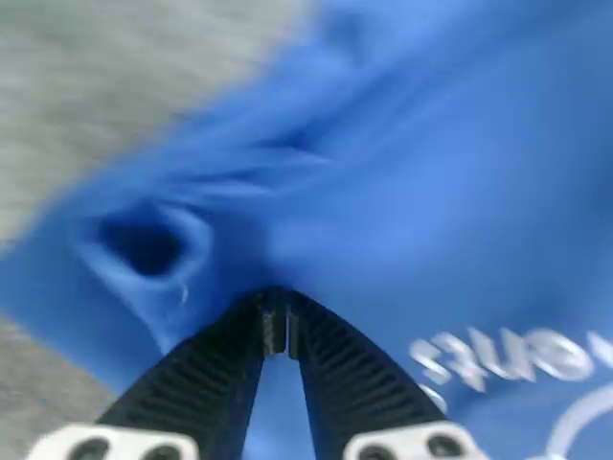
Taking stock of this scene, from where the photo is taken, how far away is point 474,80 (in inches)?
4.21

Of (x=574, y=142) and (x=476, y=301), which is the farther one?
(x=476, y=301)

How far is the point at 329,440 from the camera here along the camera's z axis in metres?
0.080

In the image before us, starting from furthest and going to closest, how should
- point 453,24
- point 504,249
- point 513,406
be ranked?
1. point 513,406
2. point 504,249
3. point 453,24

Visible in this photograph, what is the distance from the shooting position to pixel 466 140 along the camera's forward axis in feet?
0.372

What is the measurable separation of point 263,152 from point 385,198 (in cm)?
3.6

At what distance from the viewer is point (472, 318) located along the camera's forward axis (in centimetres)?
13.8

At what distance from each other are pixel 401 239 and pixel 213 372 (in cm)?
6.4

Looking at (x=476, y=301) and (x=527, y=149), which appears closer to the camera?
(x=527, y=149)

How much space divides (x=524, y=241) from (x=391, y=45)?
68mm

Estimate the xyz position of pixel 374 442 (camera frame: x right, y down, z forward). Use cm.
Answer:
(1.0, 3.5, 7.3)

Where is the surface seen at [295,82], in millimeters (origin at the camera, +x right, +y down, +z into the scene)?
(-5, -37, 108)

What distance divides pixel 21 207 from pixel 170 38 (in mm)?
68

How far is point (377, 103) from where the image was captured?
109mm

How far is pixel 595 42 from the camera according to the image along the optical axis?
105 mm

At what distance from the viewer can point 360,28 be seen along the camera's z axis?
0.335 ft

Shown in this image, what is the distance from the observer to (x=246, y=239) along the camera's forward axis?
0.414ft

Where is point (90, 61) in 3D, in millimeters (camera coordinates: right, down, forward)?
(-58, -43, 111)

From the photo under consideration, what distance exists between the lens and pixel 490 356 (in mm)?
144

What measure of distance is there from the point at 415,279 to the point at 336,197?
0.036m

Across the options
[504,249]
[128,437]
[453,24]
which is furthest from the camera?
[504,249]

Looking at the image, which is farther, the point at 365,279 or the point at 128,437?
the point at 365,279

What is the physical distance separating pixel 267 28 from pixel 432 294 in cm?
8.9
